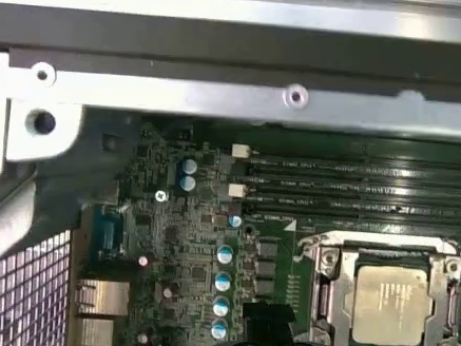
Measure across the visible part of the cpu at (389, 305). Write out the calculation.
True size ≈ 4.3 cm
Edge pixels: (354, 303), (429, 309)
Apparent size = sqrt((429 - 354)^2 + (309 - 303)^2) = 75 px
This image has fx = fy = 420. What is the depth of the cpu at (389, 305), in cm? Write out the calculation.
Distance from the camera = focal length * true size / apparent size = 420 * 4.3 / 75 = 24.1 cm
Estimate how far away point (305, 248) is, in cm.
23.4
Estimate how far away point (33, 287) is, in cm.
16.0
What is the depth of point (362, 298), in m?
0.23
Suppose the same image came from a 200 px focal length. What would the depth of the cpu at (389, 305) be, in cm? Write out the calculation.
Distance from the camera = focal length * true size / apparent size = 200 * 4.3 / 75 = 11.5 cm
